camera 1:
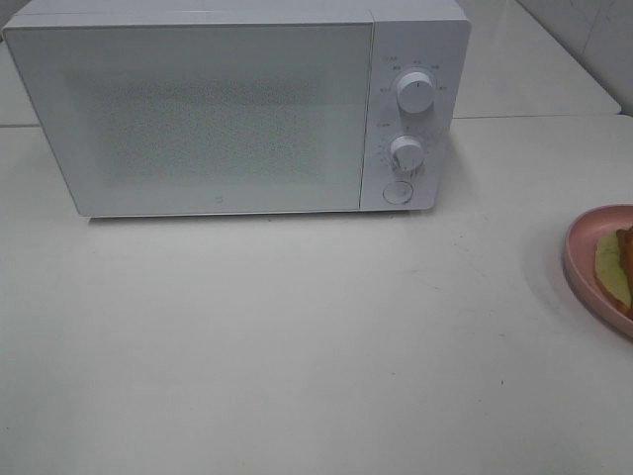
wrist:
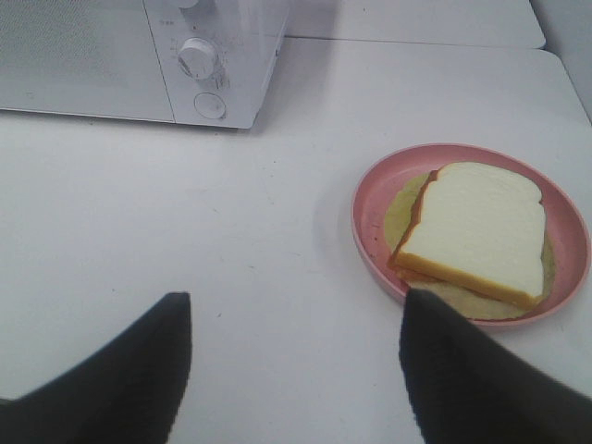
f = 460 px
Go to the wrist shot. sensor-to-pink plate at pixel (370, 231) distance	45.2 cm.
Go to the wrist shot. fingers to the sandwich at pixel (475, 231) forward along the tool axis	25.2 cm.
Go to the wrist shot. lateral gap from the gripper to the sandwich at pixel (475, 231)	Right 15.7 cm.
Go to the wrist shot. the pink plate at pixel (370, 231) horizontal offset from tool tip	Right 8.0 cm.
